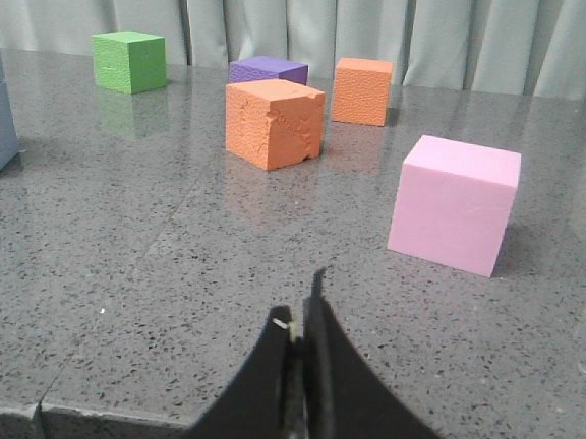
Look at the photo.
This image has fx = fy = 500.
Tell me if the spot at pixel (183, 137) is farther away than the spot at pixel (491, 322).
yes

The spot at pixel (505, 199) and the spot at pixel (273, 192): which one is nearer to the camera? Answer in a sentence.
Of the spot at pixel (505, 199) and the spot at pixel (273, 192), the one in front from the camera's view is the spot at pixel (505, 199).

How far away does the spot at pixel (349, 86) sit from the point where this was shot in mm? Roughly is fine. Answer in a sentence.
Relative to the camera, the spot at pixel (349, 86) sits at a depth of 537 mm.

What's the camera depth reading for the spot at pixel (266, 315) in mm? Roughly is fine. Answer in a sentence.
The spot at pixel (266, 315) appears at a camera distance of 253 mm.

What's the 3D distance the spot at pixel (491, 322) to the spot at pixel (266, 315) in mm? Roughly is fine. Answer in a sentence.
The vector from the spot at pixel (491, 322) to the spot at pixel (266, 315) has a length of 115 mm.

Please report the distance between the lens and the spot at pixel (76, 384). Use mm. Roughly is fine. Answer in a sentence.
The estimated depth of the spot at pixel (76, 384) from the camera is 207 mm.

